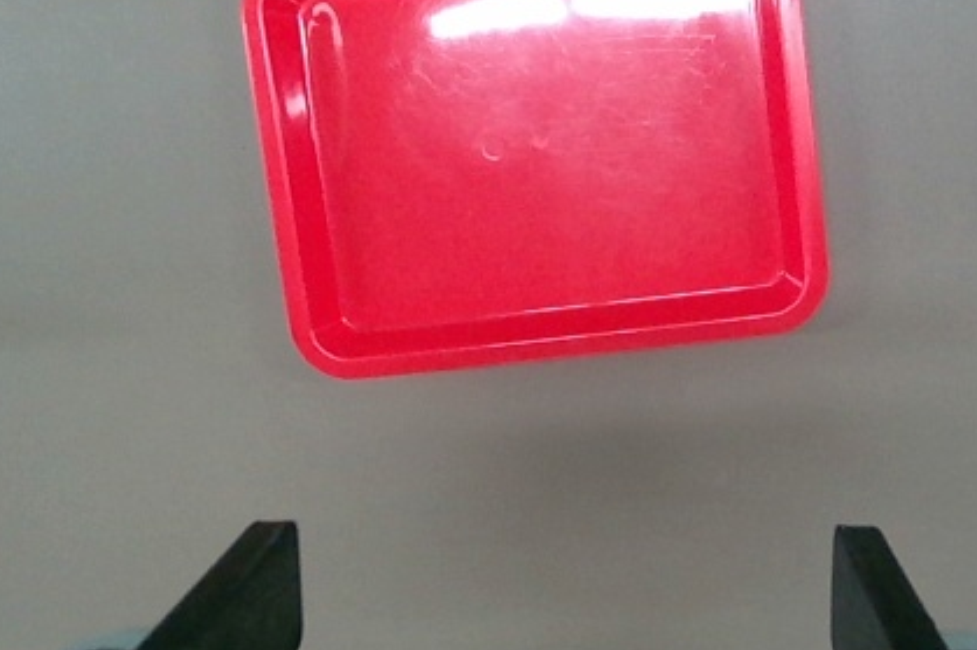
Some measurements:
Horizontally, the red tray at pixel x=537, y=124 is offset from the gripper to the left.
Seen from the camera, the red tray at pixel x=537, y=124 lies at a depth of 568 mm.
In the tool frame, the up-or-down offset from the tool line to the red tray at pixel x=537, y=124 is 76 mm up.
